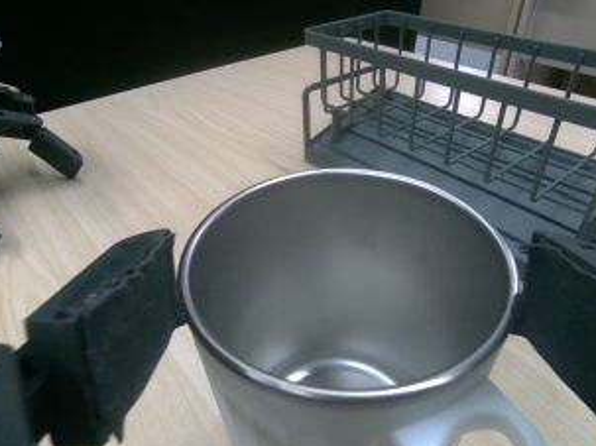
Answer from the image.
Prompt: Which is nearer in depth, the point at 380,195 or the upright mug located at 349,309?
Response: point at 380,195

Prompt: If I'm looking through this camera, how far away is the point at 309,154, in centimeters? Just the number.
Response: 35.2

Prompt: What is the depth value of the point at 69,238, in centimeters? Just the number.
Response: 29.3

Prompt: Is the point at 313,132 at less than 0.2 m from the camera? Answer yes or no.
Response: no

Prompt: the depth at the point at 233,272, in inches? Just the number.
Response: 5.2

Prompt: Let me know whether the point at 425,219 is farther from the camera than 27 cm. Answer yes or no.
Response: no

